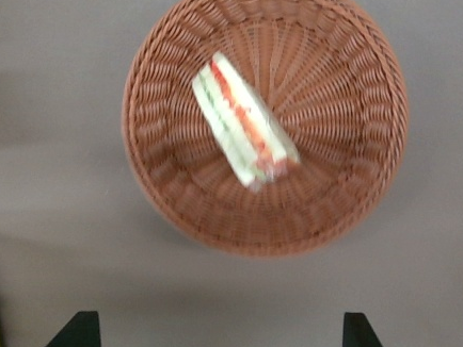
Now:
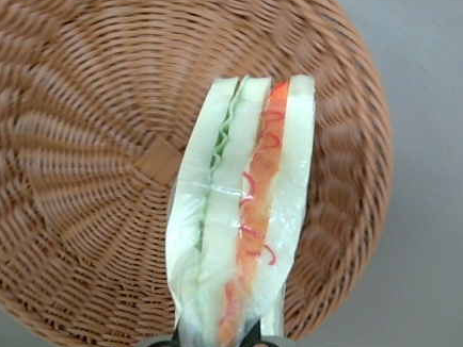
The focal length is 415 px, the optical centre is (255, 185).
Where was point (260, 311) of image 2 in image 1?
moved
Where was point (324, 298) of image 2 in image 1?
[391, 158]
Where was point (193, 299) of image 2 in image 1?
moved
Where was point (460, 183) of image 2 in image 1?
[445, 62]
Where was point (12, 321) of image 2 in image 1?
[201, 268]
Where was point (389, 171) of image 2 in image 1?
[399, 68]
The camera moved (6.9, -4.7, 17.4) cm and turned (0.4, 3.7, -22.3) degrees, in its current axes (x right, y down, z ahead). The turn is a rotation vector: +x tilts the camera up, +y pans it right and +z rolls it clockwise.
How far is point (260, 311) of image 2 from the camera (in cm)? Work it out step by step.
In image 1: it moved, so can't triangulate
Estimated depth ≈ 13.0 cm
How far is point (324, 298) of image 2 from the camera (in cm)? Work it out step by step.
In image 1: (391, 158)
Lens distortion: small
Corrected for the turn = (391, 158) rotated by (-0.4, -3.7, 22.3) degrees = (362, 209)
Shift in y = 209 - 298 = -89 px
Pixels from centre = 209 - 185 = 24 px
Depth = (focal length × move down - pixels from centre × move ahead) / shift = (415 × (-4.7) - 24 × 17.4) / (-89) = (-1950.5 - 417.6) / (-89) = -2368.1 / (-89) = 26.6 cm
